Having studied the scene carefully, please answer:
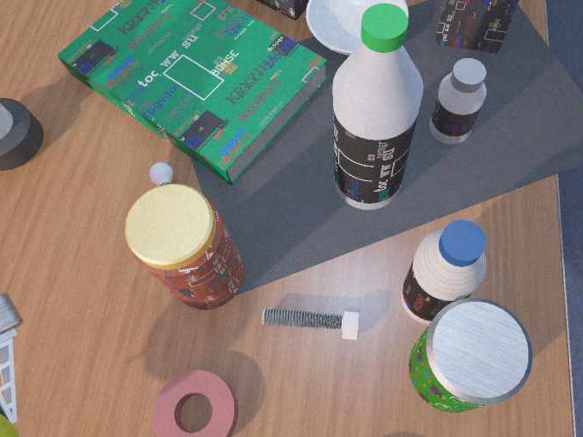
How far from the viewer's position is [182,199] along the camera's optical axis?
0.40 meters

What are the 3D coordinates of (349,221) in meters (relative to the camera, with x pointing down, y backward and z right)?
(0.003, -0.519, 0.058)

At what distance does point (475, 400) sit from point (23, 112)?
1.676 feet

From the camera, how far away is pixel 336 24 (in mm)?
615

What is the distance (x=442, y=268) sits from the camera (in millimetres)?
366

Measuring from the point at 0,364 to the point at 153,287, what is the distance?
0.14 meters

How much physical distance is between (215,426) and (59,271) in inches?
8.65

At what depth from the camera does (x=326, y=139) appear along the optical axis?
0.56 metres

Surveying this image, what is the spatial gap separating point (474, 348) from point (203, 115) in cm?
34.9

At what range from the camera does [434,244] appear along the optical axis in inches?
14.71

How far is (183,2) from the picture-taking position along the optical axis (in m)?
0.61

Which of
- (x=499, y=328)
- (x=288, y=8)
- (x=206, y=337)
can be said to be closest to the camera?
(x=499, y=328)

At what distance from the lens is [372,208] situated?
520 mm

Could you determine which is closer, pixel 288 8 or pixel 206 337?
pixel 206 337

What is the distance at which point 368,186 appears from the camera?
18.74 inches

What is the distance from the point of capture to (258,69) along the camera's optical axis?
0.56 meters

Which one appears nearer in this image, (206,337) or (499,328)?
(499,328)

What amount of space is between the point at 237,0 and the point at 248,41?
0.10 meters

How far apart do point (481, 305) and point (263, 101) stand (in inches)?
12.06

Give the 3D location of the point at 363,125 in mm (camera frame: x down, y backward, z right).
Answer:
(-70, -388, 53)

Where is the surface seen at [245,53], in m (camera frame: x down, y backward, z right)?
(-0.180, -0.575, -0.050)

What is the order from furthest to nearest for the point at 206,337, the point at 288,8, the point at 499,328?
the point at 288,8 → the point at 206,337 → the point at 499,328
